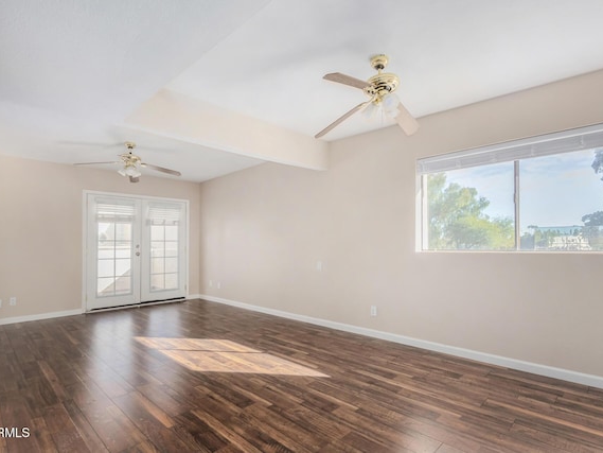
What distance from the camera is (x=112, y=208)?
238 inches

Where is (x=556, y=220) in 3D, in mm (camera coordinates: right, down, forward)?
(2409, -61, 3113)

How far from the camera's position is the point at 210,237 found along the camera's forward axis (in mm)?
7030

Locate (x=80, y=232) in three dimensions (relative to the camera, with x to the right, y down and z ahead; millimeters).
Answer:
(-3917, 111, 5609)

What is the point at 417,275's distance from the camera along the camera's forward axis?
3.86m

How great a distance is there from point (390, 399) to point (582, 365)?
70.7 inches

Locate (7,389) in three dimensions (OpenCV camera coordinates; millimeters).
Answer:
(-2455, 1363, 2638)

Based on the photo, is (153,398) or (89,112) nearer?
(153,398)

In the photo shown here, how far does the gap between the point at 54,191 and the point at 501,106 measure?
21.5ft

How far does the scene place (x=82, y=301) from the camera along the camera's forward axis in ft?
18.4

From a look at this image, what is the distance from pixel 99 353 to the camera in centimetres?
350

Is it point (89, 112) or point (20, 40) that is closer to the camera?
point (20, 40)

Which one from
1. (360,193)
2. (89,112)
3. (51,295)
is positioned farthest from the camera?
(51,295)

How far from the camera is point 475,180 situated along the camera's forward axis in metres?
3.60

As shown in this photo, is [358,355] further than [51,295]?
No

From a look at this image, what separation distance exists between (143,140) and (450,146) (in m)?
3.77

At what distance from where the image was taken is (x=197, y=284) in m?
7.26

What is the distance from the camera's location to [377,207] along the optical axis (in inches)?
166

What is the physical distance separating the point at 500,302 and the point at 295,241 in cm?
291

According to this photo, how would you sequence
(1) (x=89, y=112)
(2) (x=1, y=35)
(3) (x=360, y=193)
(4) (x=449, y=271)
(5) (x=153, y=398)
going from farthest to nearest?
1. (3) (x=360, y=193)
2. (4) (x=449, y=271)
3. (1) (x=89, y=112)
4. (5) (x=153, y=398)
5. (2) (x=1, y=35)

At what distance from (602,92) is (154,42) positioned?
360 centimetres

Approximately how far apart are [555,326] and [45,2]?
438cm

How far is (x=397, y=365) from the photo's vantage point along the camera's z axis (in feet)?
10.7
